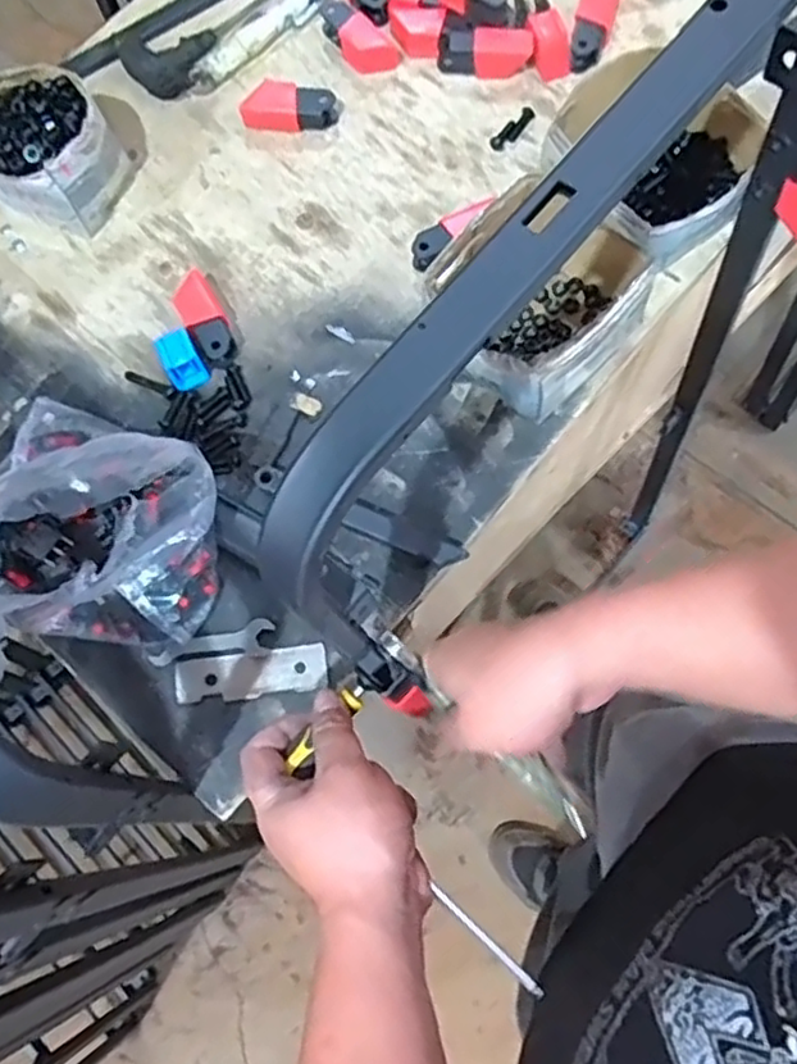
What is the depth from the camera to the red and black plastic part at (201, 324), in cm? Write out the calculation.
Edge pixels: (184, 276), (231, 361)
True span across the view ≈ 8.4 cm
Span in pixels = √((231 − 184)² + (361 − 276)²) = 97 px
Focal length ≈ 790 px
Depth = focal length × true span ÷ span in pixels = 790 × 8.4 ÷ 97 = 68.4 cm
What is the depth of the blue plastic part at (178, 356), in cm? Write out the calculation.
Edge pixels: (166, 332), (196, 389)
True span across the view ≈ 5.4 cm
Span in pixels = √((196 − 166)² + (389 − 332)²) = 64 px
Depth = focal length × true span ÷ span in pixels = 790 × 5.4 ÷ 64 = 66.7 cm
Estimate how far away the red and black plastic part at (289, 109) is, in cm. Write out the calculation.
Edge pixels: (240, 104), (340, 113)
True span across the view ≈ 9.5 cm
Span in pixels = √((340 − 240)² + (113 − 104)²) = 100 px
Depth = focal length × true span ÷ span in pixels = 790 × 9.5 ÷ 100 = 75.0 cm
